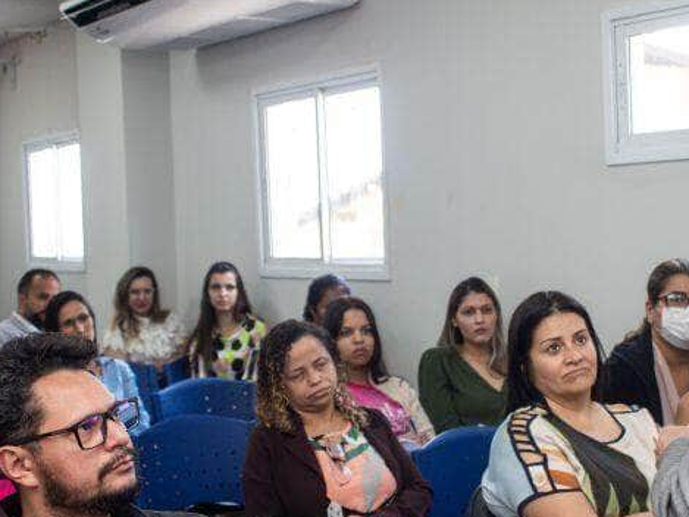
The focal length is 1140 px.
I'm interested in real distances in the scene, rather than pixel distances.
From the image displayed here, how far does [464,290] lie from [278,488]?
73.4 inches

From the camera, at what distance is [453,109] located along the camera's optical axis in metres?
5.25

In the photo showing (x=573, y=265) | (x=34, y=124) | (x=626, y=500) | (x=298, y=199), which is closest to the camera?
(x=626, y=500)

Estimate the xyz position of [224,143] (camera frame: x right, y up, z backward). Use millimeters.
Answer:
(-750, 719, -7240)

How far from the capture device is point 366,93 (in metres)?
6.03

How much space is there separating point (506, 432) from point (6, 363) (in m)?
1.05

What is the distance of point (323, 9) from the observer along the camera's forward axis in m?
5.97

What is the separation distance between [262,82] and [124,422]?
4820 millimetres

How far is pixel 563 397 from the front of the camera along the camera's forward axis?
2.57 m

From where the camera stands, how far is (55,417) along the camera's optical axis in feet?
6.19

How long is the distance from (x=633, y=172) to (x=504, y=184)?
2.55 ft

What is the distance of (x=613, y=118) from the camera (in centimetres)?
438

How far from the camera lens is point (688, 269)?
147 inches

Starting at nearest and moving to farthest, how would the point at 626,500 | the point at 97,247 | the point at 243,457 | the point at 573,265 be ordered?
the point at 626,500, the point at 243,457, the point at 573,265, the point at 97,247

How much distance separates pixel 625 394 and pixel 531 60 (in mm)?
1713

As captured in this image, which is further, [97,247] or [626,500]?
[97,247]

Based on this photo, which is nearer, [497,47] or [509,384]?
[509,384]

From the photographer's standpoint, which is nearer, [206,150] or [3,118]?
[206,150]

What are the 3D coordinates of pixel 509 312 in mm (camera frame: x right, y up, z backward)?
(718, -233, -4950)

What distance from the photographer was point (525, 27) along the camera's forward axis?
4791 mm

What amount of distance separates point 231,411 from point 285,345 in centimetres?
139

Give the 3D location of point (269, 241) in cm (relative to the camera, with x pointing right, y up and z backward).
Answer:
(-45, 10, -694)

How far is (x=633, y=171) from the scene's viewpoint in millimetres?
4298
